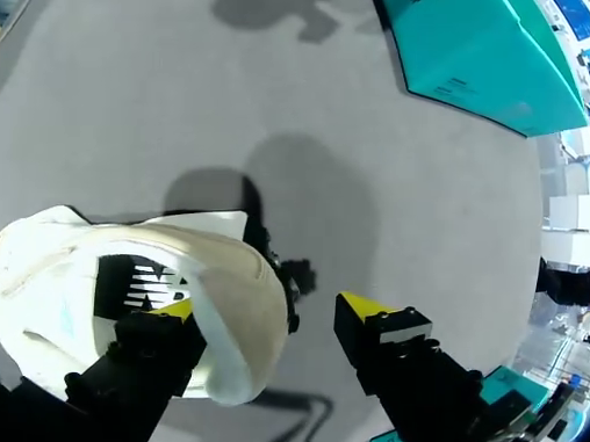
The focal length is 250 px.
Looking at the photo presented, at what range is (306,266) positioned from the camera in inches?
7.26

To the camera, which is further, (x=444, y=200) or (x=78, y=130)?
(x=444, y=200)

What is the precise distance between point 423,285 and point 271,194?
167 millimetres

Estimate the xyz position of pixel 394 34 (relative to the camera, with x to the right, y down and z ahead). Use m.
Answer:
(0.111, -0.194, 0.190)

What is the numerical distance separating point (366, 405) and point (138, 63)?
0.40 meters

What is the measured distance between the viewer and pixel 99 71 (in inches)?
5.42

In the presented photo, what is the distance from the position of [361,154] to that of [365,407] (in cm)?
26.2

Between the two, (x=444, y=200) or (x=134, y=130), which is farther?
(x=444, y=200)

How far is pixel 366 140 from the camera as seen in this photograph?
190 millimetres

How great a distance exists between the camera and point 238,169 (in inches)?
6.73

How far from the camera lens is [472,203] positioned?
22.0cm

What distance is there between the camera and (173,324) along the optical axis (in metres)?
0.07

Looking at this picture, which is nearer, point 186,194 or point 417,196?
point 186,194

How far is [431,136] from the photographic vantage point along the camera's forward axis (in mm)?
205

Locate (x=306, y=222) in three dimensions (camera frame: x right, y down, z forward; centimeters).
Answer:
(0.8, 0.1, 18.3)

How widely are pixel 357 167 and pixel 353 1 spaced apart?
0.20 metres

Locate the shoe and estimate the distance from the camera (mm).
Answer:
(130, 276), 119 mm

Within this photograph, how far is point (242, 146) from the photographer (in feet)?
0.56
